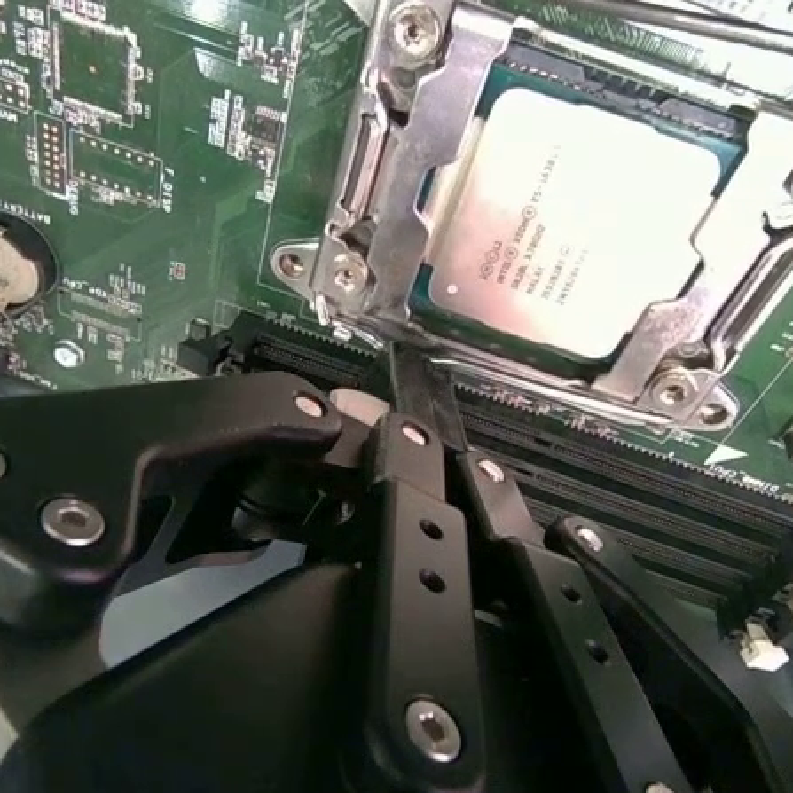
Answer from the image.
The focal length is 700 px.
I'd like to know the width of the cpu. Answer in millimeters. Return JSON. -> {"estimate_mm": 49}
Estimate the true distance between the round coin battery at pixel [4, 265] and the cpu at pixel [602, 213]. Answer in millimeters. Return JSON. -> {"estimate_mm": 131}
